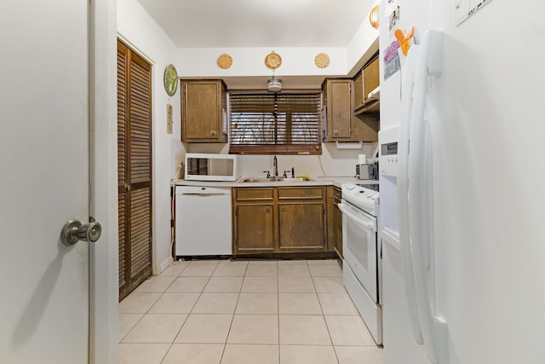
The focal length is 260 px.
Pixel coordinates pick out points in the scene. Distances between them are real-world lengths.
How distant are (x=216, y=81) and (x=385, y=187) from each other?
2853mm

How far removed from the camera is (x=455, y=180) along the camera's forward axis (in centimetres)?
62

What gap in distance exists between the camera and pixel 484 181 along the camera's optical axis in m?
0.54

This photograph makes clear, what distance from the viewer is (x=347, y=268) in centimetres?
230

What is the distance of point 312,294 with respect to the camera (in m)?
2.30

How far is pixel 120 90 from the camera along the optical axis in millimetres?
2141

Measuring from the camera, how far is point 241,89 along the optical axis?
12.3ft

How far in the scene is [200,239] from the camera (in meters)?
3.13

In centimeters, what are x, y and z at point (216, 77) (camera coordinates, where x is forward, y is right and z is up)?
(333, -71, 134)

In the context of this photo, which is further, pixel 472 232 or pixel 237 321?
pixel 237 321

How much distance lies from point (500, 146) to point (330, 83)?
3145 millimetres

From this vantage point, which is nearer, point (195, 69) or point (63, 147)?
point (63, 147)

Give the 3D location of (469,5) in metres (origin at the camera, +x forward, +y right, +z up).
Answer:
(0.58, 0.44, 0.39)

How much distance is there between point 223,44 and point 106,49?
2660 millimetres

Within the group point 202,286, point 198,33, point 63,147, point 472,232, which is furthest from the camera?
point 198,33

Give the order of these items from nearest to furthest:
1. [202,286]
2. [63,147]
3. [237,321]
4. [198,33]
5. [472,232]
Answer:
[472,232] → [63,147] → [237,321] → [202,286] → [198,33]

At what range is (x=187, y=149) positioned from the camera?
11.9 feet

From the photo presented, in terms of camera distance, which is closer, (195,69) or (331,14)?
(331,14)

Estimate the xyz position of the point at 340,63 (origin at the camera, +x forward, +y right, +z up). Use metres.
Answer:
(3.29, 0.85, 1.49)

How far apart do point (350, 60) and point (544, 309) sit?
3.23m

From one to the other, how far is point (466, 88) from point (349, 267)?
6.24ft

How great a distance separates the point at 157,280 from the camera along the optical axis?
260 centimetres

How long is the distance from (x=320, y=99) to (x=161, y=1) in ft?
7.45
